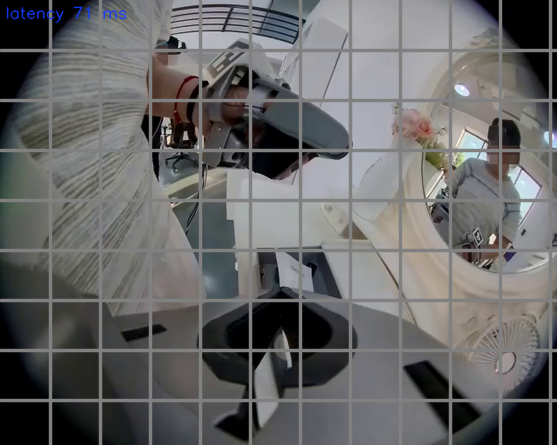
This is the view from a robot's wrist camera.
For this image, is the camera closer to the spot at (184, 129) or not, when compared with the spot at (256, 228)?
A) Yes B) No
B
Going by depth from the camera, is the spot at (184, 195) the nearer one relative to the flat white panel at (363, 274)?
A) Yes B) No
B
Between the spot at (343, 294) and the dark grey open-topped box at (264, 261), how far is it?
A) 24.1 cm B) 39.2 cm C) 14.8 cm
C
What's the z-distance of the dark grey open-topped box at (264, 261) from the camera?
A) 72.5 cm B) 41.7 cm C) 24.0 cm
C
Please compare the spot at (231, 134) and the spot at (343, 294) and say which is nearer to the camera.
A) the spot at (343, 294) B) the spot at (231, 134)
B
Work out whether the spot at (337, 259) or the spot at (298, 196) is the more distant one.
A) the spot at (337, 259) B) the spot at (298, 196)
B
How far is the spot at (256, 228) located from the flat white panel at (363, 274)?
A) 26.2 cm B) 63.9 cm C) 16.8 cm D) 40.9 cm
A
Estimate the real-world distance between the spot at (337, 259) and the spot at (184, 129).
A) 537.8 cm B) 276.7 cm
B
